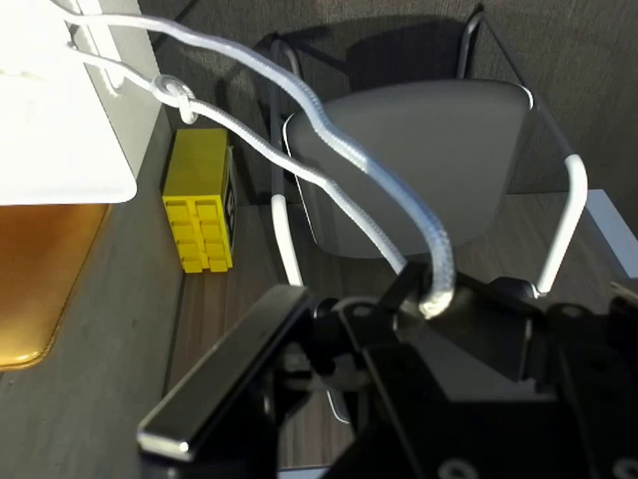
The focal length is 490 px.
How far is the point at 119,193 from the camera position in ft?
1.524

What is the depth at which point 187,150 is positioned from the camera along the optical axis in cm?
140.9

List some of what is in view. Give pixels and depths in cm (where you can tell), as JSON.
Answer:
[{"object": "ribbed yellow box", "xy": [199, 199], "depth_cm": 127.6}, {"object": "small tight knot", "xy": [173, 90]}, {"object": "grey chair", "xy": [451, 146], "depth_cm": 97.7}, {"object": "thin white braided cord", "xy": [345, 144]}]

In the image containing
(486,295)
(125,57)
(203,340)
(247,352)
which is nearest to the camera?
(247,352)

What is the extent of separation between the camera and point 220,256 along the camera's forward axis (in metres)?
1.432

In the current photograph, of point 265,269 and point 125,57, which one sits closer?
point 125,57

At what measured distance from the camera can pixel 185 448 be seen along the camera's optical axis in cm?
8.2

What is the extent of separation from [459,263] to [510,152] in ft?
1.796

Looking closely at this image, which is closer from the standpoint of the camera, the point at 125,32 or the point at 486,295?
the point at 486,295

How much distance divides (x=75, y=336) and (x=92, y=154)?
16.63 inches

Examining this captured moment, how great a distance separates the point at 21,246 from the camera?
22.09 inches

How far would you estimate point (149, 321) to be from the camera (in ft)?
3.834

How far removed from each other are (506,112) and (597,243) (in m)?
0.832

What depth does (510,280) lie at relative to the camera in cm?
107.0

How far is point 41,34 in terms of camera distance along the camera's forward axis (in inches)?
19.52

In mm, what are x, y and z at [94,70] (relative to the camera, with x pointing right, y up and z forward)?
(-172, 129, 383)

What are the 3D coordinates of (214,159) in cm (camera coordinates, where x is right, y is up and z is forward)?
(-29.2, 22.5, 138.7)

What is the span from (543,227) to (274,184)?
1.046 metres
